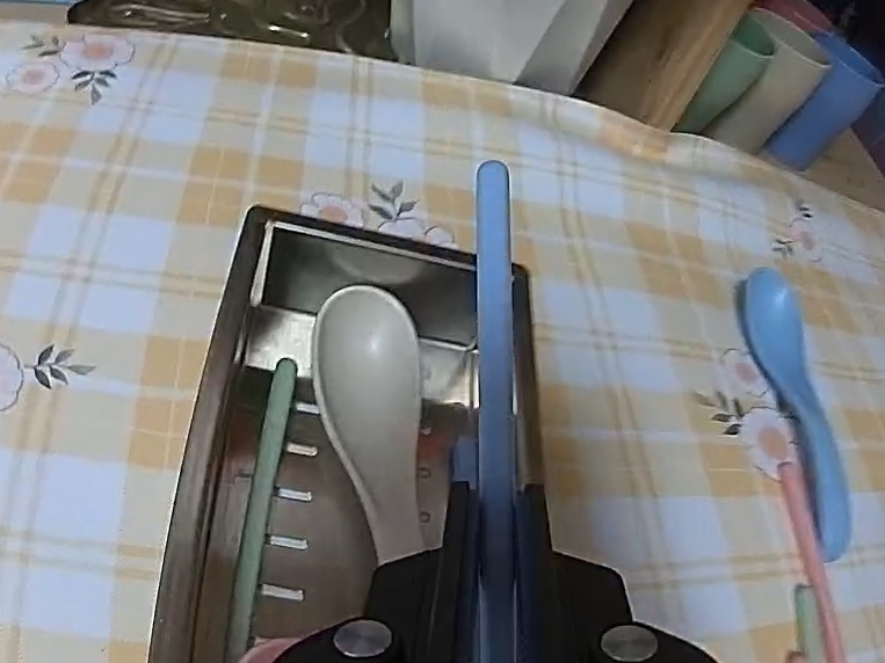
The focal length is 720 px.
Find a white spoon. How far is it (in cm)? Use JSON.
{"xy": [365, 345], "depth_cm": 22.8}
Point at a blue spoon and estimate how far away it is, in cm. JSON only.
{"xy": [764, 298], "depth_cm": 33.0}
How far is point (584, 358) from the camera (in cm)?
28.6
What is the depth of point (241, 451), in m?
0.208
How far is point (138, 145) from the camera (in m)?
0.272
